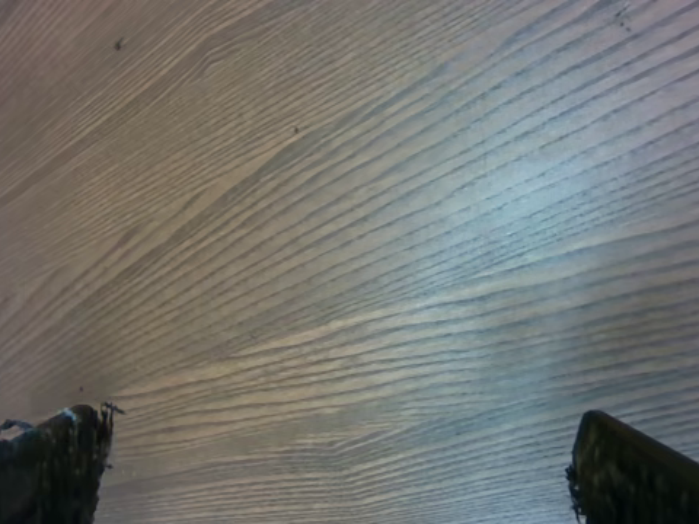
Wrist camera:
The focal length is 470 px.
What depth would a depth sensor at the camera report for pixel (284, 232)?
around 31.7 centimeters
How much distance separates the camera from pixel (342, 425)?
around 30.3 centimeters
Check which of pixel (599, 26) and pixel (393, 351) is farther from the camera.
pixel (393, 351)
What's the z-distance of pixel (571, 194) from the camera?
around 24.3 centimeters
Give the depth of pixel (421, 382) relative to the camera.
around 28.0 centimeters
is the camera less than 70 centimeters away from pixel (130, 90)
yes
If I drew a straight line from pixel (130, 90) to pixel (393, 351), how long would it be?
around 29.2 centimeters
